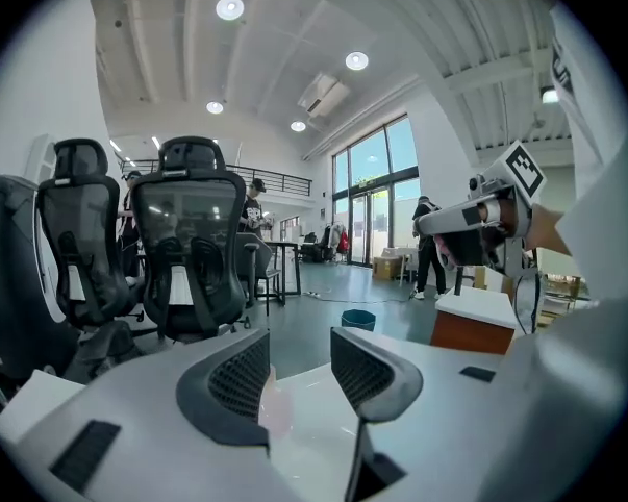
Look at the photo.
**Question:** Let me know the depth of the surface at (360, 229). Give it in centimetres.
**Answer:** about 468.4 centimetres

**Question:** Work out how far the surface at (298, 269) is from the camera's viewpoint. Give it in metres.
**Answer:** about 1.997 metres

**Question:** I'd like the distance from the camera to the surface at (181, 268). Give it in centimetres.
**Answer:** about 47.8 centimetres

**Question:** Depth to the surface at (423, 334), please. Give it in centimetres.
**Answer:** about 108.6 centimetres

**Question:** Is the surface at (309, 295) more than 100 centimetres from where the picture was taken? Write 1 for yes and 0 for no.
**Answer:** 1

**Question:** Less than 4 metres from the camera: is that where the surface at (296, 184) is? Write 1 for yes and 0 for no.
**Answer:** 0

